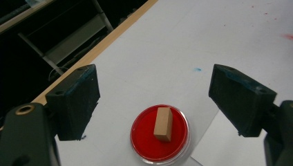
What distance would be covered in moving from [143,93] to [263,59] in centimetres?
19.3

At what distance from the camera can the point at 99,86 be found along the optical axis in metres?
0.319

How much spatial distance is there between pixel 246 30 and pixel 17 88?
1776mm

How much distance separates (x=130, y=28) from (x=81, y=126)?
1.335 feet

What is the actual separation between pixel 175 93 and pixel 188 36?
0.501ft

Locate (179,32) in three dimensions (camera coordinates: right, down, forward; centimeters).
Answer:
(7.6, -11.8, 34.7)

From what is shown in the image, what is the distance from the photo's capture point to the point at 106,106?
273 millimetres

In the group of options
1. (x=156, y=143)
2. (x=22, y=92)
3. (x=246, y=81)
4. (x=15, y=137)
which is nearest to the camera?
(x=15, y=137)

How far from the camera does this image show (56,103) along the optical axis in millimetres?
68

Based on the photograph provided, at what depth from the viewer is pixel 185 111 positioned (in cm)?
21.5

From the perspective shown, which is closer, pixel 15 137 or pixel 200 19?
pixel 15 137

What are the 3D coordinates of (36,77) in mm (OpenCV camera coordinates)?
(-1069, -59, 1441)

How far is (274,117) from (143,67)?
0.830ft

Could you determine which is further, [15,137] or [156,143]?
[156,143]

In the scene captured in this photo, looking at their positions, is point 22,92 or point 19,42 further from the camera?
point 22,92

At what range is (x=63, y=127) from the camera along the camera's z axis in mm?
72

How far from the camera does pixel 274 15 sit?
0.276 metres

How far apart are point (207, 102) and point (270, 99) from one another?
0.484 ft

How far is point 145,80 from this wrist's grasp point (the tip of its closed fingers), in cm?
17.4

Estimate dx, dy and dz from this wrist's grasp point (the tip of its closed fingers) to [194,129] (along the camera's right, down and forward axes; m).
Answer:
(0.056, 0.065, 0.086)

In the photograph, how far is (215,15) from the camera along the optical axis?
1.122ft

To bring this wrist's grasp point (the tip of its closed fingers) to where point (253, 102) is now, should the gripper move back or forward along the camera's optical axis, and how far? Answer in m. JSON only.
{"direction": "back", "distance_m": 0.038}

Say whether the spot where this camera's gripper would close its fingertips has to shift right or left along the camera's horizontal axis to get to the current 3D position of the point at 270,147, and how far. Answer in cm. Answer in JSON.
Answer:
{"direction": "right", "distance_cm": 4.9}

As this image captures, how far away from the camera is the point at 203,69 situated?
25.2 cm

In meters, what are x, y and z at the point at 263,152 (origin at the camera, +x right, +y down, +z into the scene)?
(0.121, 0.072, 0.154)

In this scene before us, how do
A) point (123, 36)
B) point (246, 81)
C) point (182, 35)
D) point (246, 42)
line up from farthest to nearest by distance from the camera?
point (123, 36)
point (182, 35)
point (246, 42)
point (246, 81)

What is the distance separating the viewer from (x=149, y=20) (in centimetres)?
43.9
